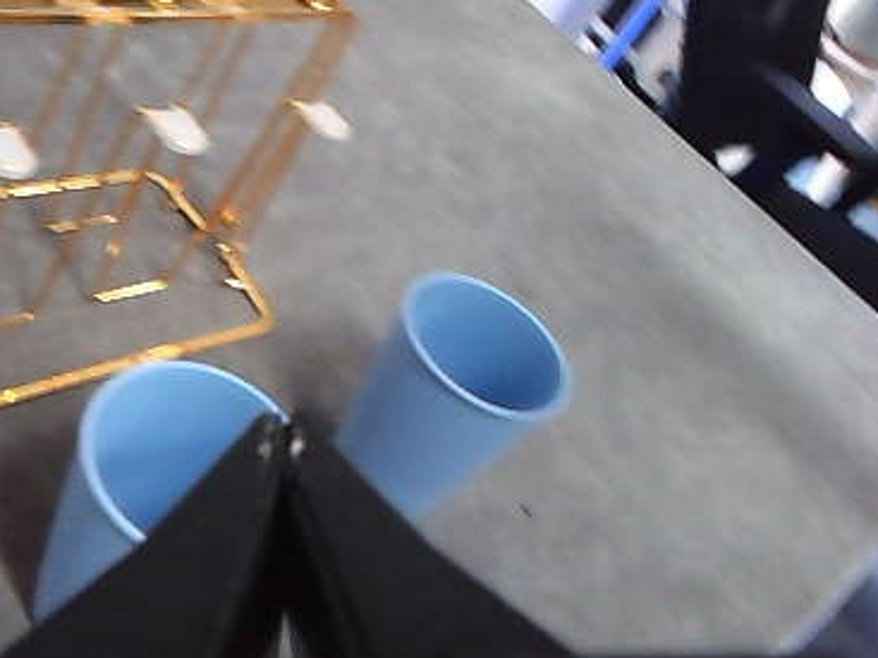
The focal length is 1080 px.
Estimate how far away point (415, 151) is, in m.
0.790
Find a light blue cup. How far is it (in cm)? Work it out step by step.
Pixel: (505, 384)
Endpoints: (390, 336), (503, 449)
Span in the image = sqrt((503 - 390)^2 + (449 - 336)^2) = 160 px
Real span: about 6.7 cm
Depth = focal length * real span / span in the image = 1080 * 6.7 / 160 = 45.2 cm
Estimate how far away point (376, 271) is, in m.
0.666
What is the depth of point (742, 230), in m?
0.925
